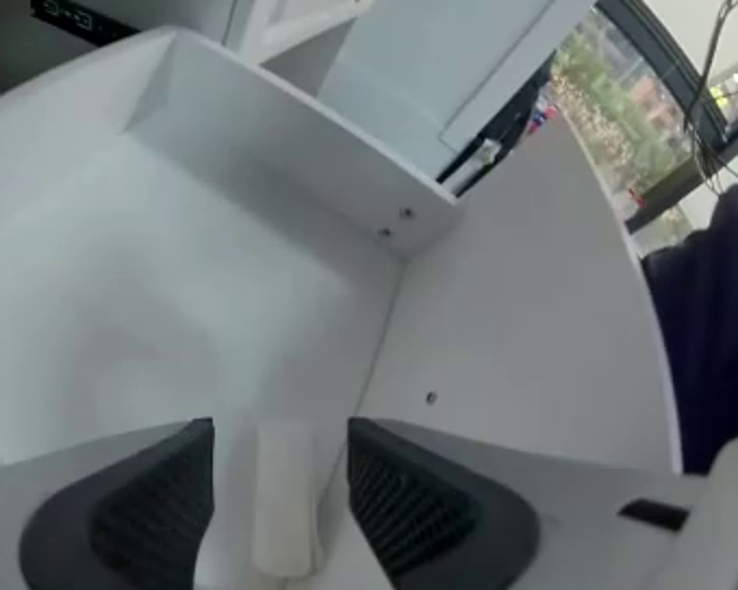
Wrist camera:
Operator: The point at <411, 244> and the open white desk drawer @ <57, 289>: which is further from the camera?
Robot: the point at <411, 244>
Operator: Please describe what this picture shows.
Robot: The picture shows a close view of two dark, ridged gripper fingers on either side of a small pale object in a white, open-topped compartment resembling a drawer, with a window and greenery visible in the background.
Operator: Compare the depth of the point at <157, 398> and the point at <194, 311>; which is closer to the camera?
Robot: the point at <157, 398>
Operator: At what distance from the camera does the point at <291, 382> appear? Give it in mm.
Robot: 216 millimetres
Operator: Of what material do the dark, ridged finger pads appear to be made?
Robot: Black rubber or plastic.
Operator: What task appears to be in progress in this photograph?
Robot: The gripper appears to be picking up or placing a small pale object inside a white drawer.
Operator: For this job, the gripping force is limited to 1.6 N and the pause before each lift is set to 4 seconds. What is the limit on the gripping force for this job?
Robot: The gripping force is limited to 1.6 N.
